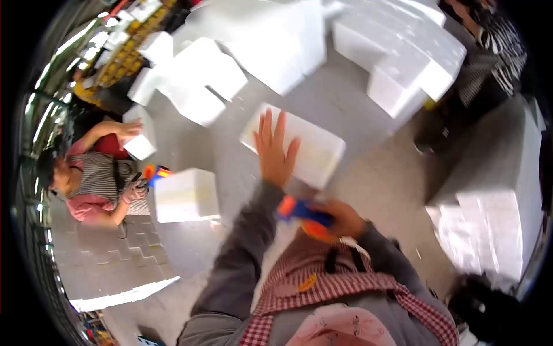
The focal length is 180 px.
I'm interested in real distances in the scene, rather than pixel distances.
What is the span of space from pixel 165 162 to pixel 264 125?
614 millimetres

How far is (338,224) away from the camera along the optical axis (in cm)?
36.7

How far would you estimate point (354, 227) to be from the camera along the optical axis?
1.129 feet

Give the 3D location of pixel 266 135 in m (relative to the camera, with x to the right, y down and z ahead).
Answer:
(-0.034, -0.071, 0.345)

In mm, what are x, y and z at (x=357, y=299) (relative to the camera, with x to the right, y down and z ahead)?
(103, 180, 184)

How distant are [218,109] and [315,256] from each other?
0.629 meters

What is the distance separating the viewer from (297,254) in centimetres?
57.9

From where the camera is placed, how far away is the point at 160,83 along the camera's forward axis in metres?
0.598

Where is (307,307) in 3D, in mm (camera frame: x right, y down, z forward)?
(31, 185, 185)

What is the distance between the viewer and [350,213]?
36.4 centimetres

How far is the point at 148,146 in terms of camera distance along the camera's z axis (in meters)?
0.657

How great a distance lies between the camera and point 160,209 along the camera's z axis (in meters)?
0.492

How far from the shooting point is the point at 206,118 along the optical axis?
1.954ft

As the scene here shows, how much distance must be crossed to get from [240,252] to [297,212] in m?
0.186

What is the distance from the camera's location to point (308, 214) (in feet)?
1.348
